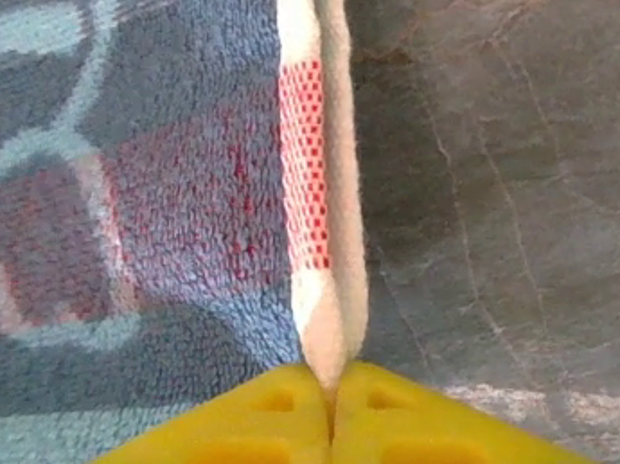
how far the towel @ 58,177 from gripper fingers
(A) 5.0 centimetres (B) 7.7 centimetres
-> (B) 7.7 centimetres
